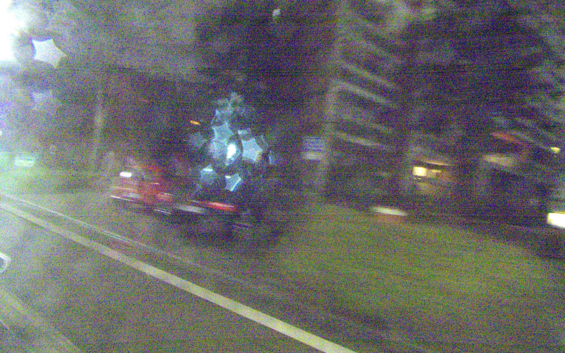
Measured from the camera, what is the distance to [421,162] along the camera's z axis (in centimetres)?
2121

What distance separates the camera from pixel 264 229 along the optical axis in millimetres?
9263

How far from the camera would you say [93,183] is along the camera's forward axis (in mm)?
13709

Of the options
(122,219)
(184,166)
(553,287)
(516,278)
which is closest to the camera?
(516,278)

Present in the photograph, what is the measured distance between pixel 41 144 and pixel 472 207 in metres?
48.0

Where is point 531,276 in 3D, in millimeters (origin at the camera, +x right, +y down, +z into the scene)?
(4638, 1667, 5430)

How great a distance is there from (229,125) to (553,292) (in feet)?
48.4

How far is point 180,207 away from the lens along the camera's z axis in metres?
6.21

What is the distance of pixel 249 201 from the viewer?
646 centimetres

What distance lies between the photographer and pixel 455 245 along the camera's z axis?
4.98 meters

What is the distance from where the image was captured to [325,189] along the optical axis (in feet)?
52.8

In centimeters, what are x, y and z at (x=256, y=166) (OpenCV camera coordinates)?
(-222, -140, 2348)

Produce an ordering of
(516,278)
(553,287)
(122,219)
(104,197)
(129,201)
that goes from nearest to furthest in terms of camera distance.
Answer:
(516,278), (553,287), (122,219), (129,201), (104,197)

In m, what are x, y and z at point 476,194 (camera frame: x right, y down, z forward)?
(11.68, 0.56, 17.59)

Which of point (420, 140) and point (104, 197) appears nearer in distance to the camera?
point (104, 197)

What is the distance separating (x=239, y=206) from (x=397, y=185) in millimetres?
14853

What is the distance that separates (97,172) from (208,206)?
37.4 ft

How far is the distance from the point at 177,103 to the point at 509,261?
60.2ft

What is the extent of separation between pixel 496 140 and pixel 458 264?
13835mm

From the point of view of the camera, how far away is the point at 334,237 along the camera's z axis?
15.8 feet

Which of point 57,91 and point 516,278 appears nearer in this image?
point 516,278

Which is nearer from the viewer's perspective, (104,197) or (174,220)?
(174,220)

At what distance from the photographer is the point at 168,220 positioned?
20.4ft
